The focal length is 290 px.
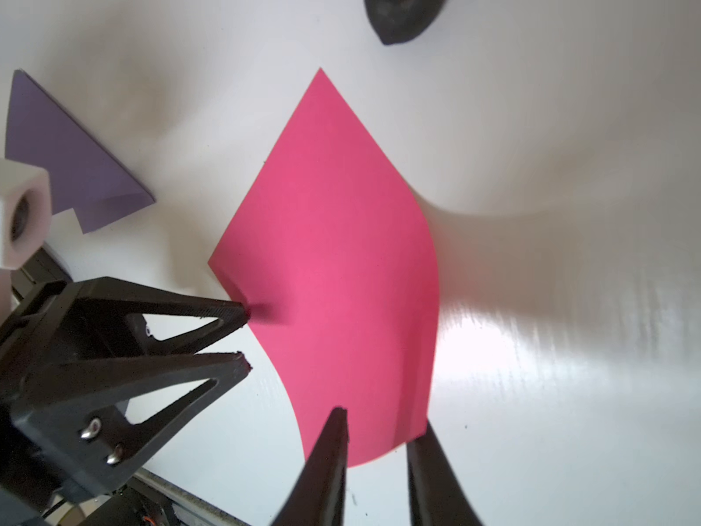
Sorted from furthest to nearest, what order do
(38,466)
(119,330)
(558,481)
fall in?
1. (119,330)
2. (38,466)
3. (558,481)

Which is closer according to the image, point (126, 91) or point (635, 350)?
point (635, 350)

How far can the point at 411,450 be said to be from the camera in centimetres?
8.2

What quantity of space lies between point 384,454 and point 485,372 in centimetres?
8.0

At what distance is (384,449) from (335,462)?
0.322ft

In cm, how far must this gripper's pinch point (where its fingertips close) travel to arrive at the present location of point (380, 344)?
4.7

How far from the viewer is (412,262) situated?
120mm

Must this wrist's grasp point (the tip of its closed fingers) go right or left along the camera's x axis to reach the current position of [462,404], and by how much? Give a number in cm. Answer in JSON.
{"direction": "right", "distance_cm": 4.2}

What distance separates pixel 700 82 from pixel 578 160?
2.9cm

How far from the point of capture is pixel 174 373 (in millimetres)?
149

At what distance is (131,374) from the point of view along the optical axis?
14.3 centimetres

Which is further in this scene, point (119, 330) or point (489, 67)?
point (119, 330)

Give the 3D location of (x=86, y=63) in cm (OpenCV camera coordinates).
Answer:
(-17.1, -12.1, 20.4)

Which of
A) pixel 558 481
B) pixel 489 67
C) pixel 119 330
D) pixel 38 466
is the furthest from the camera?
pixel 119 330

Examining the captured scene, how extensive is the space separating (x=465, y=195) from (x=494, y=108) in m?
0.027

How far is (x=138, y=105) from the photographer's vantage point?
0.186m

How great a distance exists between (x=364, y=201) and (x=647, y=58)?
9.2 centimetres

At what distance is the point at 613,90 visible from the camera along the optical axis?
0.075 metres

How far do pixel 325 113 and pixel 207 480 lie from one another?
1.181 feet

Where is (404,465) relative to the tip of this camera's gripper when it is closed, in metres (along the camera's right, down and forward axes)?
(0.022, 0.052, 0.062)

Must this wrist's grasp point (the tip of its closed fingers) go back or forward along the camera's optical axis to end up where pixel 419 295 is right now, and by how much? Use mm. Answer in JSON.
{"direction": "forward", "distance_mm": 27}

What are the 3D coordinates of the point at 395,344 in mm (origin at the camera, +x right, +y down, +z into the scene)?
(22, 35, 136)

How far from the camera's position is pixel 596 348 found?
0.095 metres

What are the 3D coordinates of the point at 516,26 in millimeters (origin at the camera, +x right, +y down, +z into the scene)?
(49, -65, 83)

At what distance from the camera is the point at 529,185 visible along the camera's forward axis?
9.2cm

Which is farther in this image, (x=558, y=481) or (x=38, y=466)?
(x=38, y=466)

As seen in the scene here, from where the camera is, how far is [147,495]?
0.424 metres
